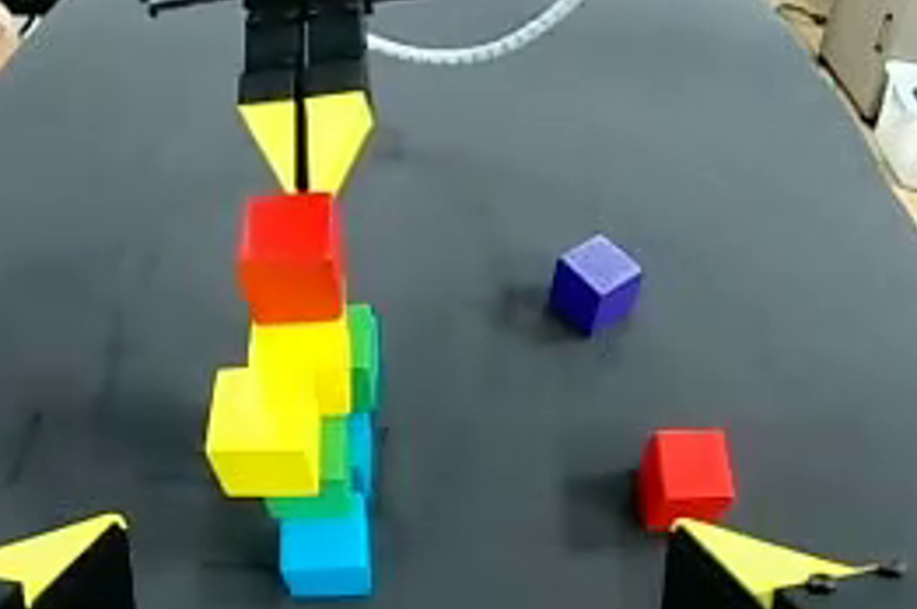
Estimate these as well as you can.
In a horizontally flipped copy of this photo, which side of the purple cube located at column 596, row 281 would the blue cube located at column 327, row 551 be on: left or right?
right

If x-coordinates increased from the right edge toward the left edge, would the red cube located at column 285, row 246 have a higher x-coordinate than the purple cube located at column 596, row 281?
yes

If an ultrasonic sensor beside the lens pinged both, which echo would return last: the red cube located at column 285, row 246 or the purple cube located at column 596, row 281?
the purple cube

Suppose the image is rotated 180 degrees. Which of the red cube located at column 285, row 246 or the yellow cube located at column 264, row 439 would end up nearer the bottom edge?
the red cube

